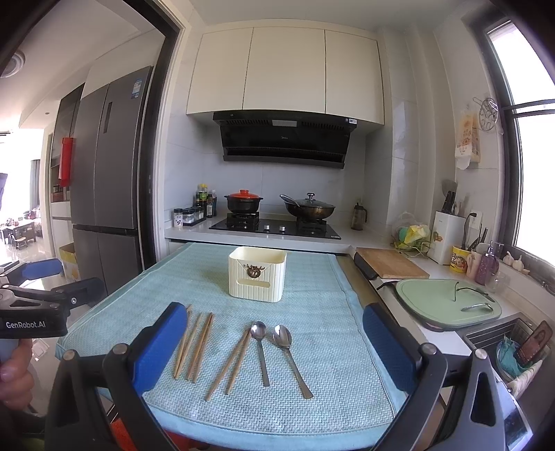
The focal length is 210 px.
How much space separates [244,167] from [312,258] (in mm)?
936

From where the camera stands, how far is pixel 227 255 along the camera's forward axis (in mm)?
957

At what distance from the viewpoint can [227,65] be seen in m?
1.01

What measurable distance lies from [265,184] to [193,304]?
1.18 meters

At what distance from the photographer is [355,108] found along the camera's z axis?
1.03 meters

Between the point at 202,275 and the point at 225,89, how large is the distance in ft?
3.64

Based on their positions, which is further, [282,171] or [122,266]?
[282,171]

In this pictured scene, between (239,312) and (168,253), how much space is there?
801 millimetres

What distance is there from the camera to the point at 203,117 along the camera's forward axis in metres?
1.19

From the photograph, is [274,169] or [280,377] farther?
[274,169]

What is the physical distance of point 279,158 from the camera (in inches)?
55.65

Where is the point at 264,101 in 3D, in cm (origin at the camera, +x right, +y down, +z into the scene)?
(-6.0, -81.9, 106.5)

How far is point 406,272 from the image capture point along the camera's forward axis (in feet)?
2.13

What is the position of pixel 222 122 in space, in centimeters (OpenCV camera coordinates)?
(-32.9, -74.7, 118.3)

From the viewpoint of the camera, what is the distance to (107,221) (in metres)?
1.07

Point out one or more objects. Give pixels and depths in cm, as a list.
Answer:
- chopsticks [198,342]: 40.8 cm

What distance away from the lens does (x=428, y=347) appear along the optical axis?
64 mm

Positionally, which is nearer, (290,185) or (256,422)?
(256,422)
